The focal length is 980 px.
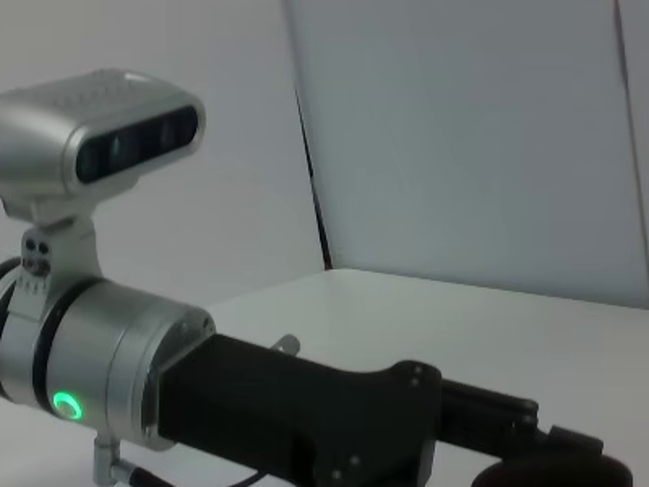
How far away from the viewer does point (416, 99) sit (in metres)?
0.831

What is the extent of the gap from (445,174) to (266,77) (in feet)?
0.730

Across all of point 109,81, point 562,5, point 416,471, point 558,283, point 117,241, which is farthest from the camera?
point 117,241

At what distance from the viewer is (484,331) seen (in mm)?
714

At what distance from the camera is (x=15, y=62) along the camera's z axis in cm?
81.8

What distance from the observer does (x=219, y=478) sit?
539 mm

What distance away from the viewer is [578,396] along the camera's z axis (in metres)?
0.571

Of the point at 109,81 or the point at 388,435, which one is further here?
the point at 109,81

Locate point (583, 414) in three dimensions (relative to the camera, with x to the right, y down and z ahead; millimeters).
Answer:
(141, 94, 544)

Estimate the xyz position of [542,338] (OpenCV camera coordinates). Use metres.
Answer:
(0.149, 0.065, 0.680)

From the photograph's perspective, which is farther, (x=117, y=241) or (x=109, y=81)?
(x=117, y=241)

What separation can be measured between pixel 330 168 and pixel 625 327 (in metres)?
0.370

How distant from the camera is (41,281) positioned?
1.226ft

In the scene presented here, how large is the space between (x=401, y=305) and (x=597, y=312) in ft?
0.552

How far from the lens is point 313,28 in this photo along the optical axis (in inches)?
36.01

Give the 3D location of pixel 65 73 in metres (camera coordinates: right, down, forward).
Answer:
(-0.222, -0.146, 0.840)

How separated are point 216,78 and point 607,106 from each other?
38.4 centimetres

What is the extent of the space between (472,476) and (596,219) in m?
0.281

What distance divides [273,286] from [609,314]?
1.202ft

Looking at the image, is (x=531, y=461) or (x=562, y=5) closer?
(x=531, y=461)

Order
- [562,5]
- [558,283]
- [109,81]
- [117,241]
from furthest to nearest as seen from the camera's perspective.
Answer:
[117,241]
[558,283]
[562,5]
[109,81]

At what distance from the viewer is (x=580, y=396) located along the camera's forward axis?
57.1 cm

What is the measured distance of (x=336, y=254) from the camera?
3.282ft
